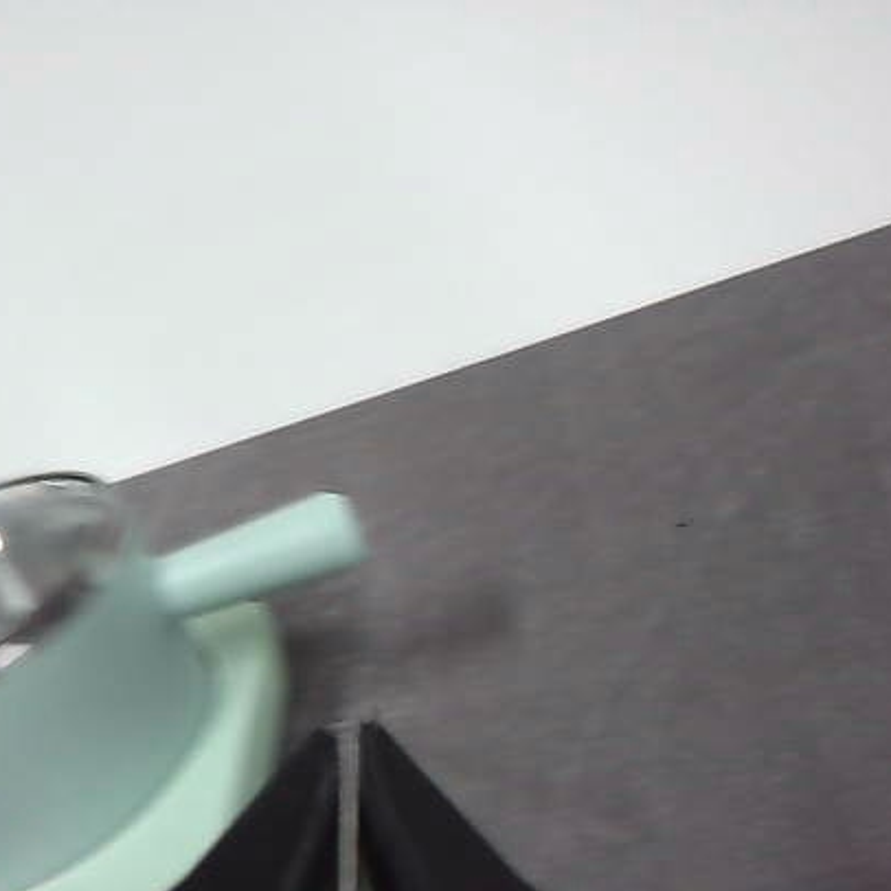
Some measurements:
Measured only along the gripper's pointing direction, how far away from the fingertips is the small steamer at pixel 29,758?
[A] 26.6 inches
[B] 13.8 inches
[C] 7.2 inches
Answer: C
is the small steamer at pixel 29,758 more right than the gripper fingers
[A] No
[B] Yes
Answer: A
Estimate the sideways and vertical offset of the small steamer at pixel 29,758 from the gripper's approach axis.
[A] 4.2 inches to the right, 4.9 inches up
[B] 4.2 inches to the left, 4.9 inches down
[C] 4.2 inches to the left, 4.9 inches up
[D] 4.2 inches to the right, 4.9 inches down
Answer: B
